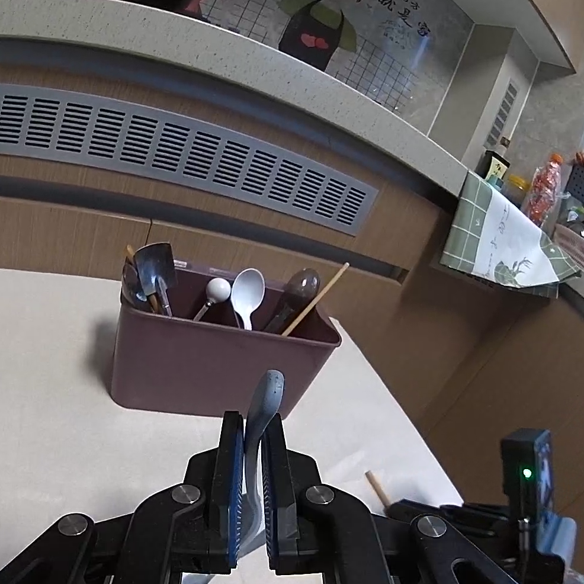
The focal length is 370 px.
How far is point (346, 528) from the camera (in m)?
0.067
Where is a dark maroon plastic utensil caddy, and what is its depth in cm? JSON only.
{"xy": [170, 365], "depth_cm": 27.9}
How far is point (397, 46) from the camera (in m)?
0.814
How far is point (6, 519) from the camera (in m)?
0.176
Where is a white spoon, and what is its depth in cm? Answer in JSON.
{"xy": [249, 282], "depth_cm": 32.8}
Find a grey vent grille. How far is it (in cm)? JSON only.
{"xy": [9, 119], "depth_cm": 27.9}
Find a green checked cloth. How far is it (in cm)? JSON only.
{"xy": [493, 242], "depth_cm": 56.7}
